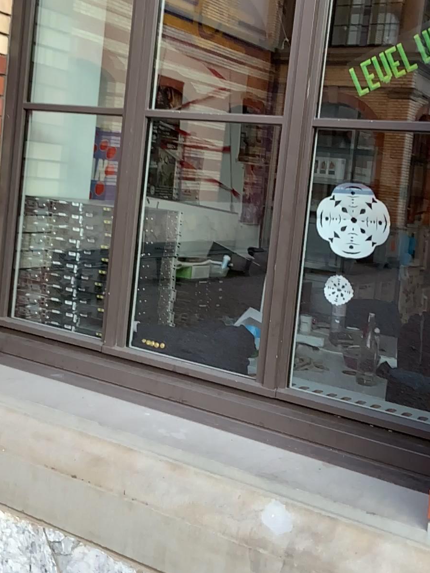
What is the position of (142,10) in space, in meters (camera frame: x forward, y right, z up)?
(2.31, -0.22, 0.85)

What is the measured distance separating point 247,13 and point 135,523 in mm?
3649

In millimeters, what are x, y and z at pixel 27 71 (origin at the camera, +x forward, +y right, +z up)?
(2660, -664, 758)

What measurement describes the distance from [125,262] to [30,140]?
0.85 meters

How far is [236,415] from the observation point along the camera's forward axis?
7.26 ft

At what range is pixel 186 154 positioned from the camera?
4.47m

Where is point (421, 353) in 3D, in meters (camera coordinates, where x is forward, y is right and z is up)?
(3.22, 0.86, -0.28)

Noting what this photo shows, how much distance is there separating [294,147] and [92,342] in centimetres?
96

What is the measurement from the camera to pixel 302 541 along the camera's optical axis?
70.9 inches

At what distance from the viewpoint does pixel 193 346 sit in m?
2.43

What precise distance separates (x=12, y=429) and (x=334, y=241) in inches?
42.5

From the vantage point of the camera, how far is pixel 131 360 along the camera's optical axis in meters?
2.45

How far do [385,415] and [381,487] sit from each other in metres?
0.24

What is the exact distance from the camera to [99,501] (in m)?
2.09

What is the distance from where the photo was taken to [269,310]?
85.8 inches

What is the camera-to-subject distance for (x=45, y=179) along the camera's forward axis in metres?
3.05

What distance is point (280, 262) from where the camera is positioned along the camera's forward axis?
84.1 inches
